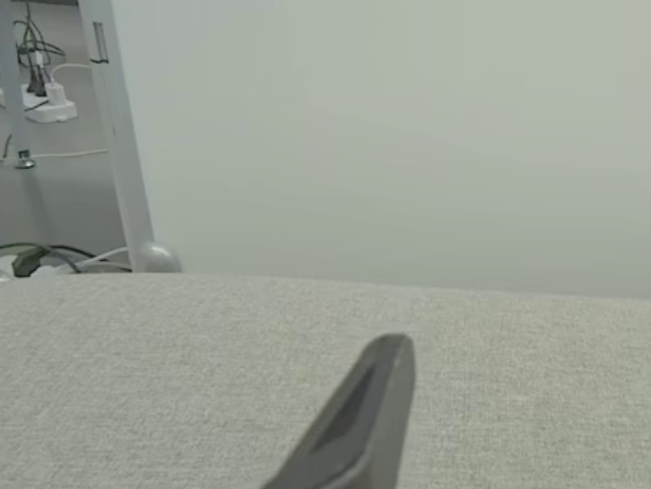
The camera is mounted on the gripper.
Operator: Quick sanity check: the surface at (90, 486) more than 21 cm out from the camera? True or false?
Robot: true
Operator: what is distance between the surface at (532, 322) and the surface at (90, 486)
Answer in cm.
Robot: about 24.1 cm
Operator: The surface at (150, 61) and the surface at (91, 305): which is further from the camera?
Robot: the surface at (150, 61)
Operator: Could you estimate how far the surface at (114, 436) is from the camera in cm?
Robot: about 34.0 cm
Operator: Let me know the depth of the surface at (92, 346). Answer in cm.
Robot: about 41.2 cm
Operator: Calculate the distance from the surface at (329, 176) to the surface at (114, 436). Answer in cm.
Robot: about 38.6 cm
